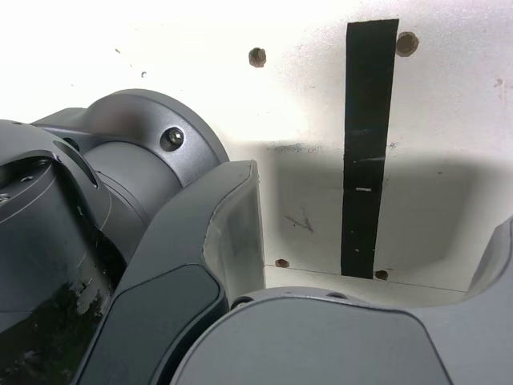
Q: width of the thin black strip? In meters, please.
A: 0.02
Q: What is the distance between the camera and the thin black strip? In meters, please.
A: 0.16
